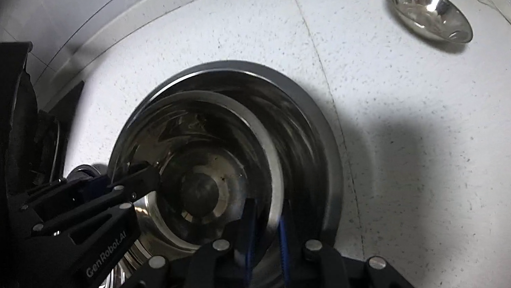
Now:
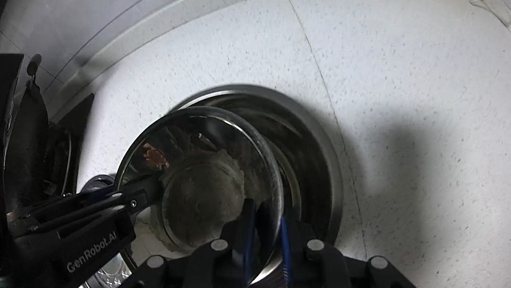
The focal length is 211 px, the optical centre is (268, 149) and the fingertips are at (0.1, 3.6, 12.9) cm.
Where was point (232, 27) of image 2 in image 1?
[226, 11]
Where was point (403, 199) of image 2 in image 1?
[408, 202]
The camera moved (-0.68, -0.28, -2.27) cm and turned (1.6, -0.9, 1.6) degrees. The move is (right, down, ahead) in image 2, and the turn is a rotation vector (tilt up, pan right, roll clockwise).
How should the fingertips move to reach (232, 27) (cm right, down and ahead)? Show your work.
Match in image 1: (226, 11)
Lens distortion: too large to triangulate
Estimated depth: about 26.6 cm
Right of the camera: about -5.2 cm
Down from the camera: about -17.7 cm
From the fingertips = (right, down, depth) - fingertips = (-5.2, -17.7, 26.6) - (0.1, 3.6, 12.9) = (-5.3, -21.3, 13.7) cm
Between the fingers? no
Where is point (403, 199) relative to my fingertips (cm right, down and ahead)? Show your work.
Match in image 1: (408, 202)
Lens distortion: significant, but it mostly cancels in the depth
With the camera's turn undone = (408, 202) rotated by (-1.6, 0.9, -1.6) degrees = (415, 205)
Shift in x = 415 - 403 = 12 px
Pixels from centre = 415 - 268 = 147 px
Depth = (focal length * move right - pixels from centre * move ahead) / shift = (211 * (-0.68) - 147 * (-2.27)) / 12 = (-143.48 - (-333.69)) / 12 = 190.21 / 12 = 15.9 cm
Right of the camera: about 12.3 cm
Down from the camera: about 4.6 cm
From the fingertips = (right, down, depth) - fingertips = (12.3, 4.6, 15.9) - (0.1, 3.6, 12.9) = (12.2, 1.0, 3.0) cm
Between the fingers? no
